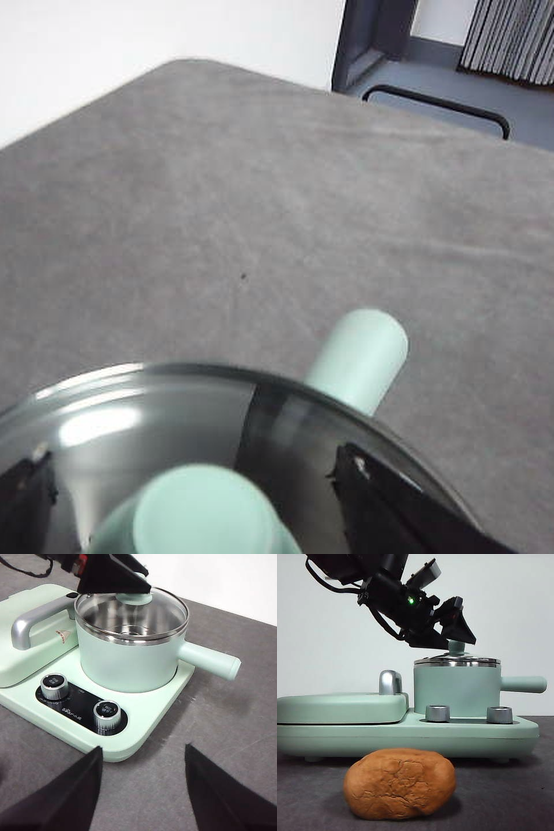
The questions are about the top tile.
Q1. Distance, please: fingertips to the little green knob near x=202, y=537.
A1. 1.7cm

